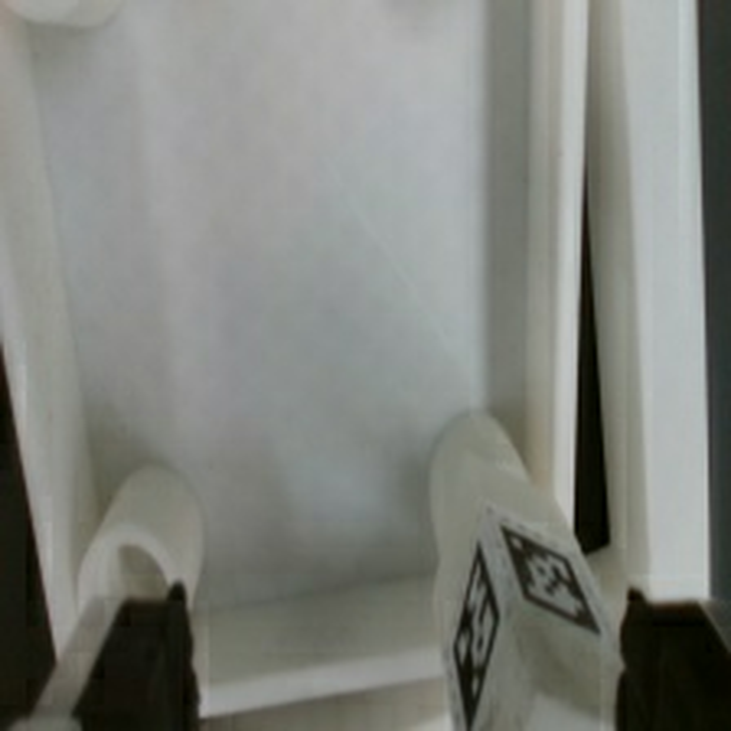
Of the two, the surface at (713, 559) and the surface at (86, 602), the farther is the surface at (713, 559).
Of the surface at (213, 174) and the surface at (451, 657), the more remote from the camera is the surface at (213, 174).
Measured from the camera, the farther of the surface at (314, 57) and the surface at (337, 546) is the surface at (337, 546).
The camera is separated from the surface at (686, 63) by 0.14 m.
